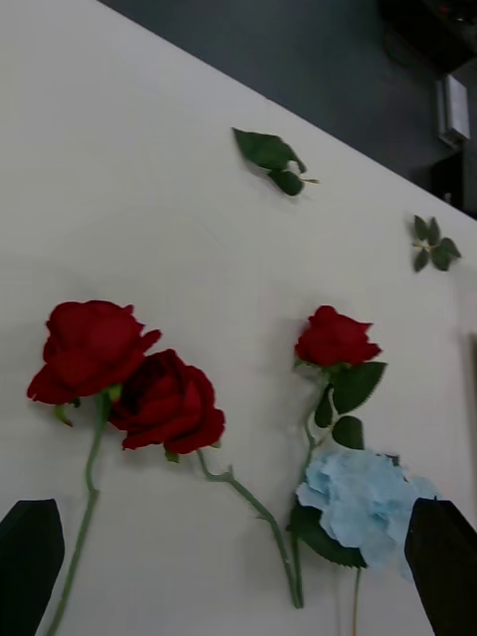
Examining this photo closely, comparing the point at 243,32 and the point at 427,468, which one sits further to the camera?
the point at 243,32

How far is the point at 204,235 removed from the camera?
1.313 ft

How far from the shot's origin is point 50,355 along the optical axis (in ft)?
0.899

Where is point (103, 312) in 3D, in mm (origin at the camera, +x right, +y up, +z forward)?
(-93, 4, 272)

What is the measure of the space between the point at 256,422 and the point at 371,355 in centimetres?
13.9

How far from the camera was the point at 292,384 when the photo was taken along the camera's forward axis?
43.5 centimetres

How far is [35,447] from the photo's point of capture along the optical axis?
28.9cm

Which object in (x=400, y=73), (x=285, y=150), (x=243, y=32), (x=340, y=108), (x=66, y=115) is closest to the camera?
(x=66, y=115)

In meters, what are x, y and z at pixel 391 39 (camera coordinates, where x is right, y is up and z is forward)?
(0.873, 1.579, 2.176)

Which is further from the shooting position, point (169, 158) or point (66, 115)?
point (169, 158)

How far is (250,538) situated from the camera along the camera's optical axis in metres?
0.379

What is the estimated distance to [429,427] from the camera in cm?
57.0

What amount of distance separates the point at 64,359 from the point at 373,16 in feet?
8.660

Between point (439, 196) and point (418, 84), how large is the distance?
73.6cm

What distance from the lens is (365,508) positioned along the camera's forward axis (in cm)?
37.2

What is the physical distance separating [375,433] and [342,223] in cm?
28.2

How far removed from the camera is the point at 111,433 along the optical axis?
1.055 feet

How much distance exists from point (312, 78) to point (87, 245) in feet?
5.942

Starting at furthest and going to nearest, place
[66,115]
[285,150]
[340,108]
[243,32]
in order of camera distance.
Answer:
[340,108] > [243,32] > [285,150] > [66,115]

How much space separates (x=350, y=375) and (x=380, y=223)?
0.281 meters

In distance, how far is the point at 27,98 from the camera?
1.058ft

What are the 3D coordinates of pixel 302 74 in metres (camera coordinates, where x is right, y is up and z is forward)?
(0.294, 1.088, 1.717)

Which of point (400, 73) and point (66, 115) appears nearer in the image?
point (66, 115)
